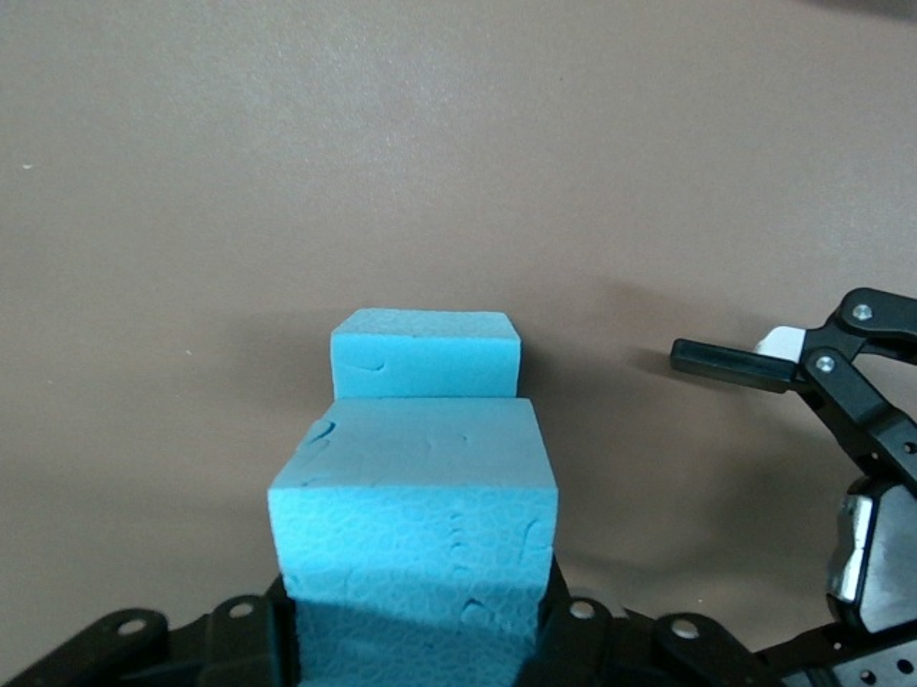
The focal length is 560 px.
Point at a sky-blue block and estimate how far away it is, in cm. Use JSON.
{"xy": [390, 354], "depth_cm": 16.8}
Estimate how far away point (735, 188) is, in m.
0.223
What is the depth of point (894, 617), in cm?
14.8
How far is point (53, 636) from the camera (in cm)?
24.4
